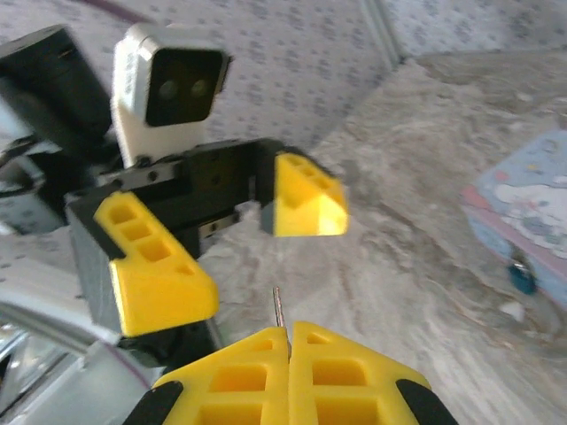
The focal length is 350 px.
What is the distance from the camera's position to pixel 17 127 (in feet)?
0.584

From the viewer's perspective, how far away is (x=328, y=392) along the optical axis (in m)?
0.060

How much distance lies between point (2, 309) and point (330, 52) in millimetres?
843

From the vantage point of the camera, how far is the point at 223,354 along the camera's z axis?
0.074m

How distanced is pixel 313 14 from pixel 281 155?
702 millimetres

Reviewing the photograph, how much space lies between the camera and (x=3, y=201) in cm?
19.2

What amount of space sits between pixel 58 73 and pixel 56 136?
0.107 feet

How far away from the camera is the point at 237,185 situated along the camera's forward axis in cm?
19.8

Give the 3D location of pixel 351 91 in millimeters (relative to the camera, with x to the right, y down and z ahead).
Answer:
(165, -301, 861)

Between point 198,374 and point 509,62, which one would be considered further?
point 509,62

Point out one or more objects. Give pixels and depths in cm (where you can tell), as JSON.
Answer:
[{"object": "light-blue tin", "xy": [532, 199], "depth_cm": 33.0}, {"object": "tiny dark-blue padlock", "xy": [522, 277], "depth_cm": 34.0}, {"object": "key", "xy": [279, 306]}]

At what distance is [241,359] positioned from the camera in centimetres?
7.2

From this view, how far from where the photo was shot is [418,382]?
0.205ft

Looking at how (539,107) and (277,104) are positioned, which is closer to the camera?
(539,107)

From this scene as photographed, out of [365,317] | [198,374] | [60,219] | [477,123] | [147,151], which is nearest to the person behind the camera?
[198,374]

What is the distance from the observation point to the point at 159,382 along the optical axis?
65 mm

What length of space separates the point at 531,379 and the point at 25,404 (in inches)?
37.67

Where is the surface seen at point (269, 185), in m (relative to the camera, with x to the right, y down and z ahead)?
(-0.009, -0.015, 0.191)
